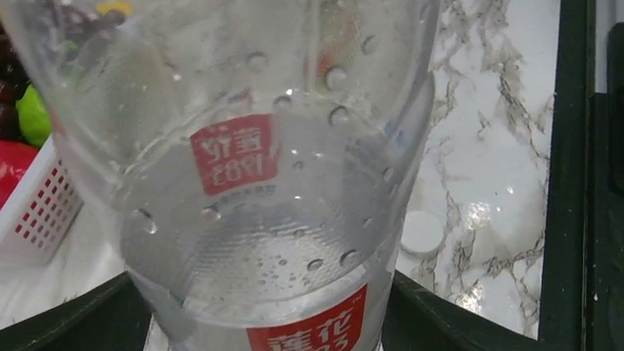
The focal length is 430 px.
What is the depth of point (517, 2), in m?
0.462
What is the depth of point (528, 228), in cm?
35.5
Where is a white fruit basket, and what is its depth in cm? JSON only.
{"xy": [30, 226], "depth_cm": 33.5}
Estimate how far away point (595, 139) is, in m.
0.384
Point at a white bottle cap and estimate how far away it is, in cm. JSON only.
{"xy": [423, 230], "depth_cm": 35.6}
